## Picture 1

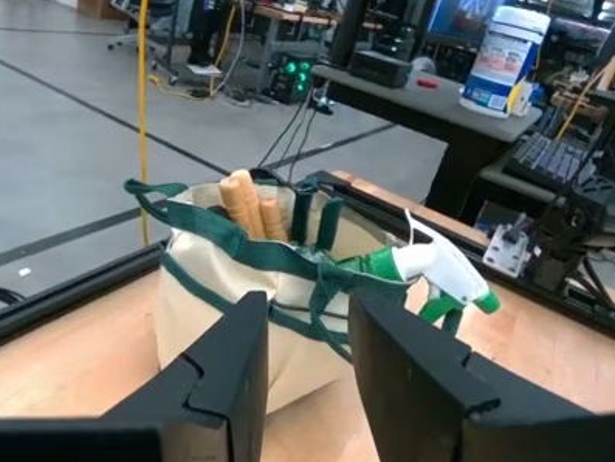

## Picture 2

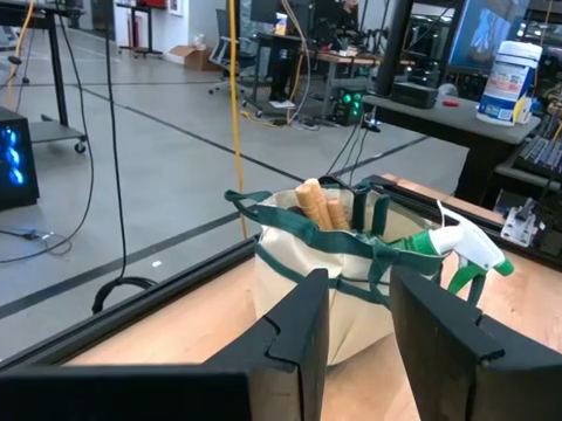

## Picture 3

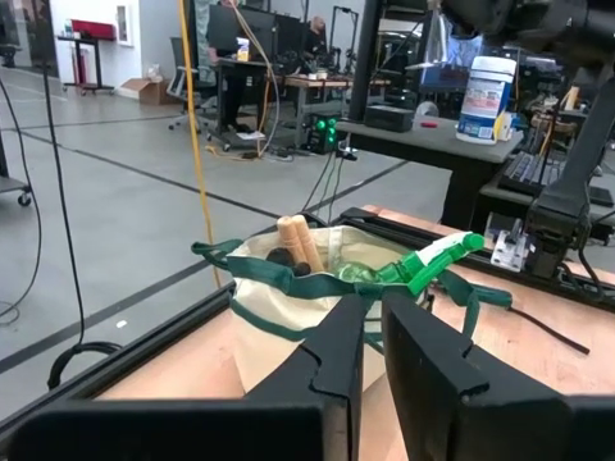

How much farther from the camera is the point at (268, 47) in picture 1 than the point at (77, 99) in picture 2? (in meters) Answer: 0.82 meters
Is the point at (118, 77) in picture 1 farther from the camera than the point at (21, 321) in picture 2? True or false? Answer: True
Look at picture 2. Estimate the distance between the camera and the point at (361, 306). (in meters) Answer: 0.33 meters
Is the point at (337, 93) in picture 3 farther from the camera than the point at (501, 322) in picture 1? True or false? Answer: True
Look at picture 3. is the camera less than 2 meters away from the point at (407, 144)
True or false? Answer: True
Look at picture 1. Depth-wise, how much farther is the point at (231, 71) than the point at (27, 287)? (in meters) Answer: 2.94 meters
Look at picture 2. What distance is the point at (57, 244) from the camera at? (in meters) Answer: 1.92 meters
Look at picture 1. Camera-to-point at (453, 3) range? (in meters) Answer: 0.99 meters
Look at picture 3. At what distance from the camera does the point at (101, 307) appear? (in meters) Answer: 1.88 meters
